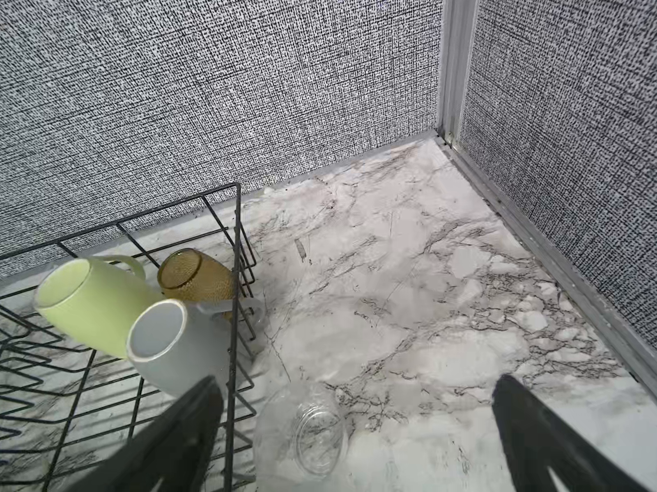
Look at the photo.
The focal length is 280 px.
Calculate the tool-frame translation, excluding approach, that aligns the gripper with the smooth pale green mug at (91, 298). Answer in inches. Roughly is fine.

10 left, 4 down

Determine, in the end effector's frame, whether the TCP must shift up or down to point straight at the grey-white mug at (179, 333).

down

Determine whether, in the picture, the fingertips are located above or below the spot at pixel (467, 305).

below

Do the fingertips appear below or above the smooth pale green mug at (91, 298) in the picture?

below

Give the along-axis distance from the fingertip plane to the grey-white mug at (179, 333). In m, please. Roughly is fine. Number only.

0.11

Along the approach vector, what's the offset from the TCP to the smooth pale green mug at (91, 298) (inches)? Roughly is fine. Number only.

7

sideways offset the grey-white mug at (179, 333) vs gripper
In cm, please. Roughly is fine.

14 left

